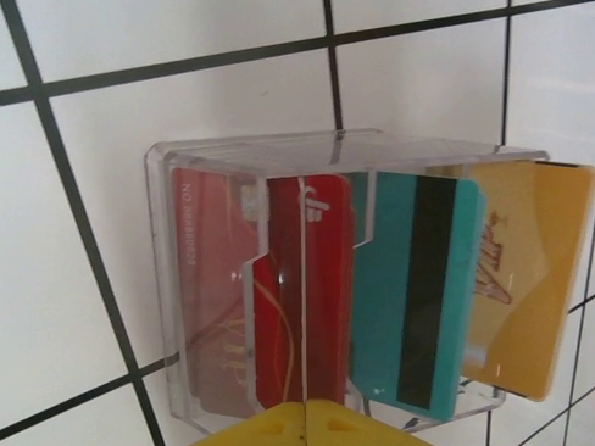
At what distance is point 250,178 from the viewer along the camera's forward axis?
0.433ft

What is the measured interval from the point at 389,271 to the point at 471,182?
39 mm

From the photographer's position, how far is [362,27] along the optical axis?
185mm

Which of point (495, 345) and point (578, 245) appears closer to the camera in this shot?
point (578, 245)

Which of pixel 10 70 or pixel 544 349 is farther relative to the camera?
pixel 544 349

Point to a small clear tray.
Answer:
(163, 271)

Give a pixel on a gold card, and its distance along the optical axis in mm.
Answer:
(533, 276), 164 mm

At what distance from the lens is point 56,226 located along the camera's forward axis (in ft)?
0.475

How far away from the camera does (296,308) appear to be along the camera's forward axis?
0.142 metres

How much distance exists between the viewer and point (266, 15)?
163 mm

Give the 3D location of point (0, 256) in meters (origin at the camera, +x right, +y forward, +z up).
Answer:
(-0.087, 0.139, -0.010)

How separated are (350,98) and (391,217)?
0.058m

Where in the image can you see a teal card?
(411, 296)

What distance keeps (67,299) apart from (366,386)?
10.8cm

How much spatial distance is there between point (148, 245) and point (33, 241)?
3.4 centimetres

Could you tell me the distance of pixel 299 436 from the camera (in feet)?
0.240

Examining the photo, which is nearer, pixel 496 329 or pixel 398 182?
pixel 398 182

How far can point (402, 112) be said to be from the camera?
8.10 inches

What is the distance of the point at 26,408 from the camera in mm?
153

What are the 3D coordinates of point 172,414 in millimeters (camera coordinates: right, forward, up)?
(-48, 181, -74)

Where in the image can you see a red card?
(326, 307)
